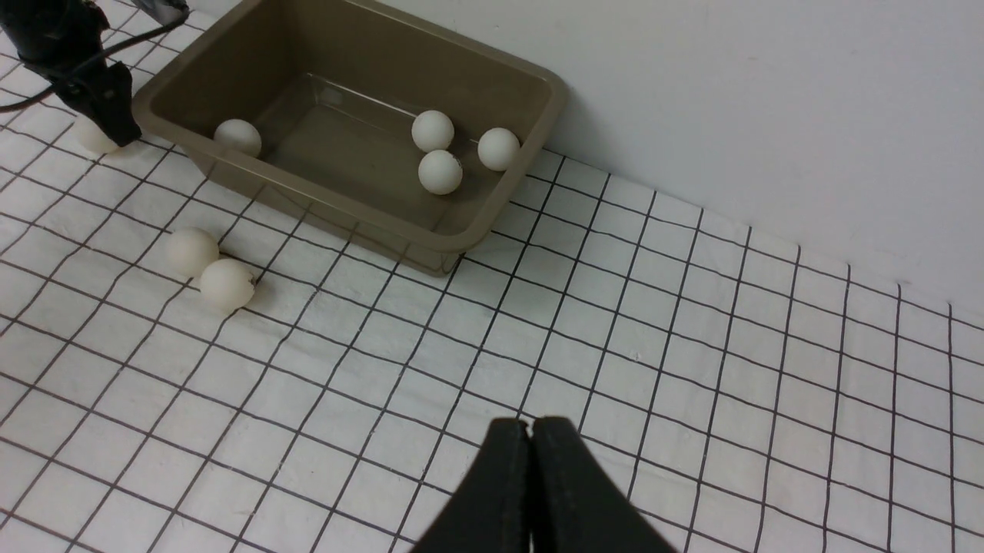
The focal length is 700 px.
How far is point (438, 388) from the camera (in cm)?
54.5
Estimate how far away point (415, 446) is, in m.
0.516
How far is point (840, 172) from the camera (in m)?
0.595
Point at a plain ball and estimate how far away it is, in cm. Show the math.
Location: (496, 143)
Edges: (486, 167), (508, 130)
Apparent size = sqrt((508 - 486)^2 + (167 - 130)^2) = 43 px
Physical size ≈ 4.0 cm
Depth = focal length * physical size / apparent size = 700 * 4.0 / 43 = 65.1 cm
